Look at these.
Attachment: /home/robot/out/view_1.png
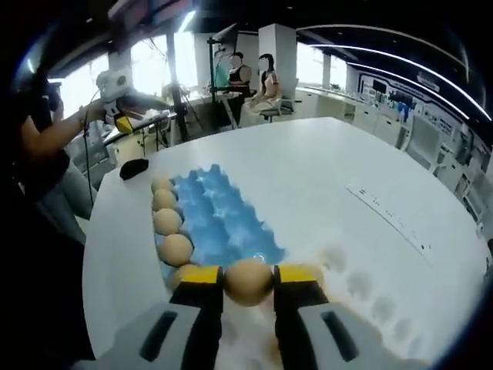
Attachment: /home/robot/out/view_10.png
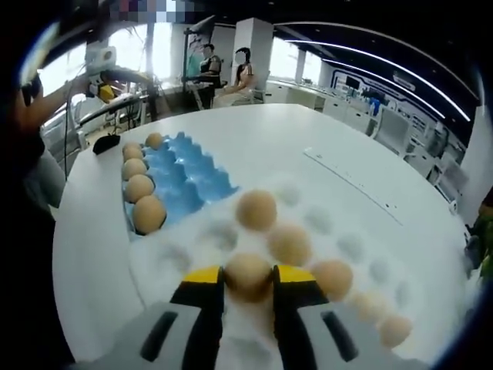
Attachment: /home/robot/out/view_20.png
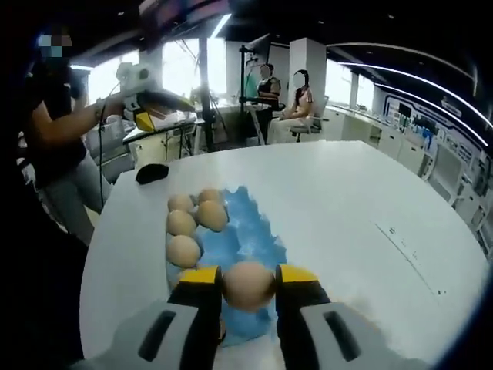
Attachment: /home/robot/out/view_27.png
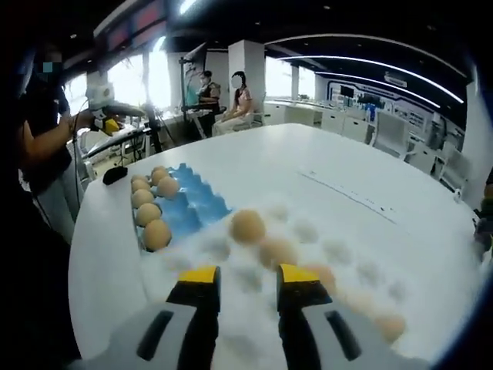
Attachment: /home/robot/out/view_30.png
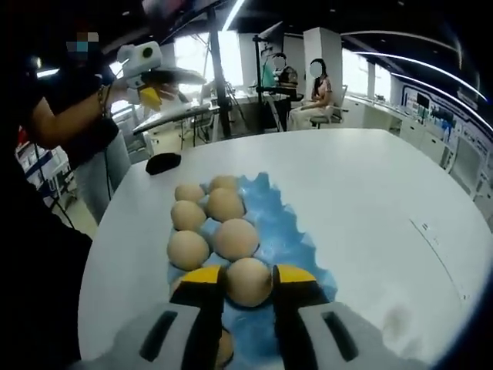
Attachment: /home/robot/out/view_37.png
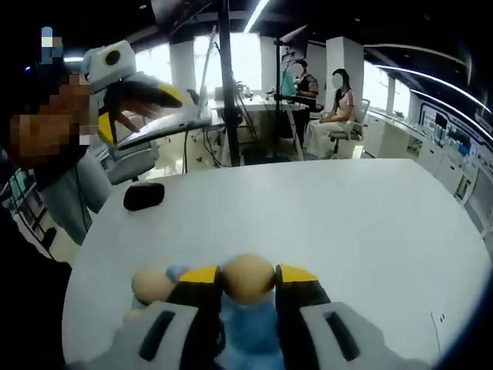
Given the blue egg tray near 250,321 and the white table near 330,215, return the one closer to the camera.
the blue egg tray
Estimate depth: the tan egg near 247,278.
9 centimetres
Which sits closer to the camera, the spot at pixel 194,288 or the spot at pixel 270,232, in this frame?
the spot at pixel 194,288
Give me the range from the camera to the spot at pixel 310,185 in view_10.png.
27 centimetres
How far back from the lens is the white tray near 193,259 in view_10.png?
13 centimetres
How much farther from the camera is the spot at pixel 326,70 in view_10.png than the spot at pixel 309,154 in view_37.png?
320 centimetres
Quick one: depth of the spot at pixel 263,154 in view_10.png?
34 centimetres
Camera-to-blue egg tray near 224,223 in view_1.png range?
21 centimetres
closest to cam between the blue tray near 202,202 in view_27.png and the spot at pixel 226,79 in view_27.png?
the blue tray near 202,202 in view_27.png
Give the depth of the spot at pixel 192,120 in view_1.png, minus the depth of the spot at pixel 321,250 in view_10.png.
179 centimetres
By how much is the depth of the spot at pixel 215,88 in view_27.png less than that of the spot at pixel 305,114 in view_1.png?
55 centimetres
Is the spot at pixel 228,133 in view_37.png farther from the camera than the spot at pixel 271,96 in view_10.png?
nope
